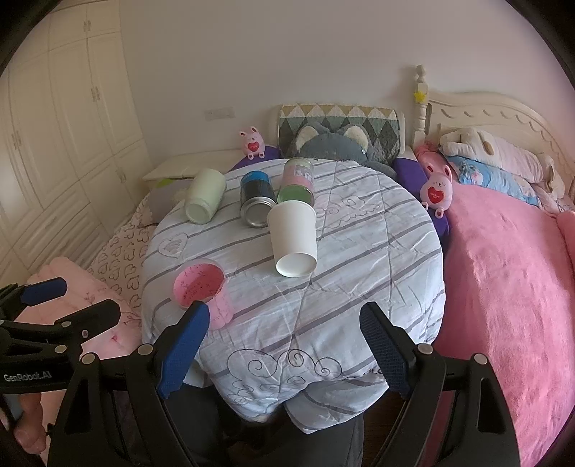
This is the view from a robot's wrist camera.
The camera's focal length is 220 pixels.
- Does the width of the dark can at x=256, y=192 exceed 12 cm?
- no
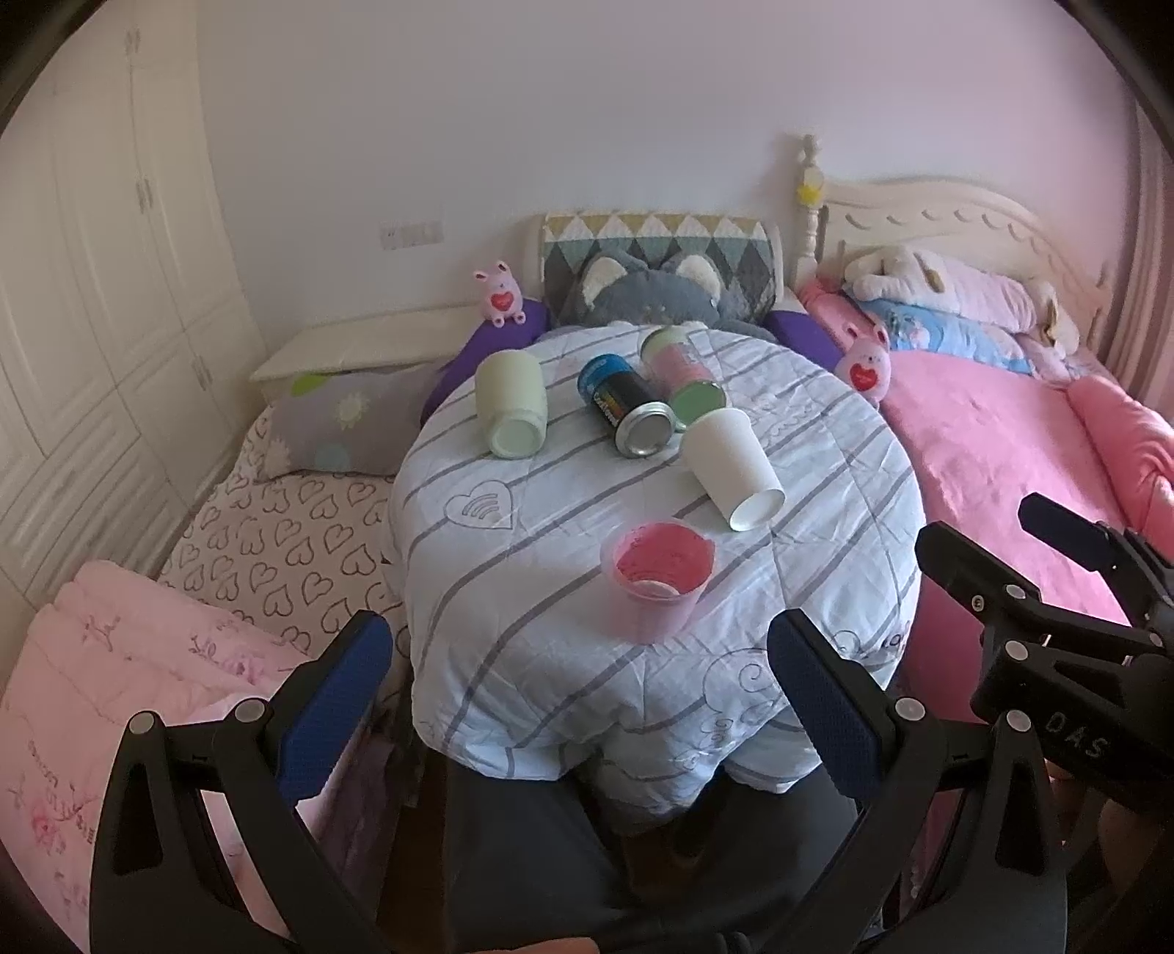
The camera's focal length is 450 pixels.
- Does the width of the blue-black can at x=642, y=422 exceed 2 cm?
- yes
